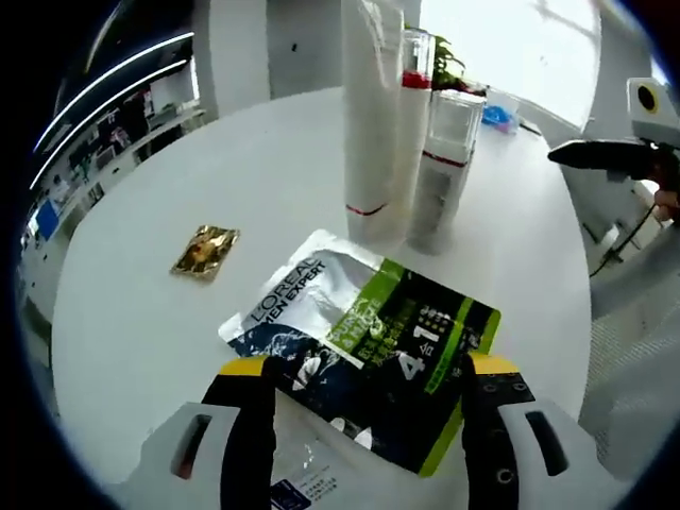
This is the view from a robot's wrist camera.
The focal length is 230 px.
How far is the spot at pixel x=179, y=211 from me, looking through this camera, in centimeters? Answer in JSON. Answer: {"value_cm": 22.0}
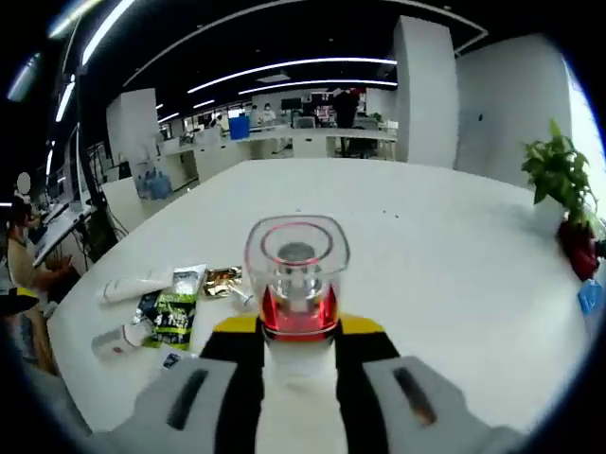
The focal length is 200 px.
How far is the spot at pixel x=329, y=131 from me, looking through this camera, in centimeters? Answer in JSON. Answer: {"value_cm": 243.8}
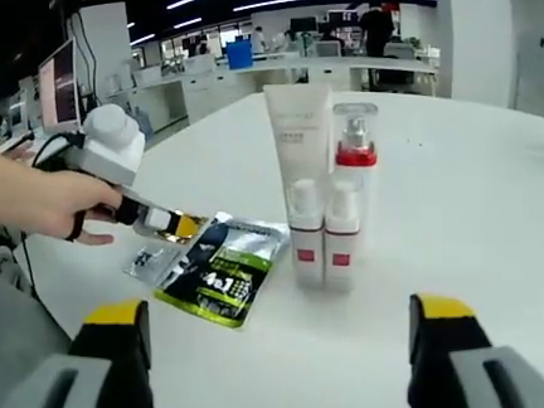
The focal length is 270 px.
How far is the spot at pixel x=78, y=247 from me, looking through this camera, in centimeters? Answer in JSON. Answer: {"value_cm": 34.8}
